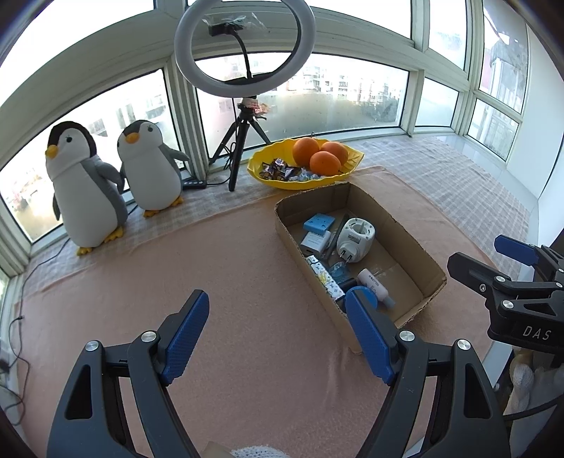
Camera distance of the shallow cardboard box at (x=384, y=211)?
33.6 centimetres
Which sits closer to the camera, pixel (x=112, y=215) or the white plug adapter at (x=356, y=240), in this frame?
the white plug adapter at (x=356, y=240)
Tell me which of pixel (x=109, y=130) and pixel (x=355, y=74) sits nearer to the lens.
pixel (x=109, y=130)
Please verify whether the lens is less than 40 centimetres from pixel (x=415, y=103).
nope
Which is closest to the camera between pixel (x=316, y=123) and pixel (x=133, y=159)?
pixel (x=133, y=159)
What distance separates the shallow cardboard box at (x=384, y=211) from pixel (x=133, y=159)?
48.8 centimetres
